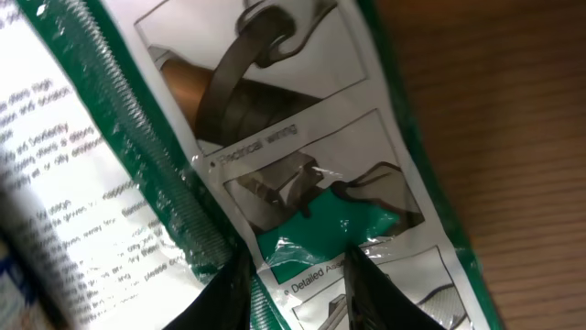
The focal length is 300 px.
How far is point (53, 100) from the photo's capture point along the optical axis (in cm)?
8.2

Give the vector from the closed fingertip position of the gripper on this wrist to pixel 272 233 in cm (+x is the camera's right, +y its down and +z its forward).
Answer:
(-0.5, -1.4, -0.5)

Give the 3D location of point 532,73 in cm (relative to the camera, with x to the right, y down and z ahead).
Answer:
(7.5, -2.8, 9.2)

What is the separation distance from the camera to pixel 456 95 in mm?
93

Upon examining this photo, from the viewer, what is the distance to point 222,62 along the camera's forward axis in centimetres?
7.8

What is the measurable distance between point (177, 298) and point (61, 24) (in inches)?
3.34

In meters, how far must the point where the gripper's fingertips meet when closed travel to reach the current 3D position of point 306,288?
0.007

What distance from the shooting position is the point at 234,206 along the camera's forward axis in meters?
0.087

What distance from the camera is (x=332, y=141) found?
8.5cm

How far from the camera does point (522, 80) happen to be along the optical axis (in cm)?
9.2

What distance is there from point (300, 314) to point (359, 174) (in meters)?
0.051

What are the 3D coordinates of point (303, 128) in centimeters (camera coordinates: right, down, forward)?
(0.4, -1.0, 8.3)

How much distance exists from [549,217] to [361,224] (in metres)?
0.067

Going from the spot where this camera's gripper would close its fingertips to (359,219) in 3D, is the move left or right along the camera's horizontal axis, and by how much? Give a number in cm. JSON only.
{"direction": "right", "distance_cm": 2.1}

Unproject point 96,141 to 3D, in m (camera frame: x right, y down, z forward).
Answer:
(-0.055, -0.006, 0.084)

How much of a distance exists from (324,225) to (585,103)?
0.299 feet

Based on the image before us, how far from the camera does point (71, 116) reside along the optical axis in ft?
0.271

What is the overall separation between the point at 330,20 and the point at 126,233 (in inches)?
3.36

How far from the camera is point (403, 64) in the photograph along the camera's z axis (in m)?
0.091

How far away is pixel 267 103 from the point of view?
81 millimetres
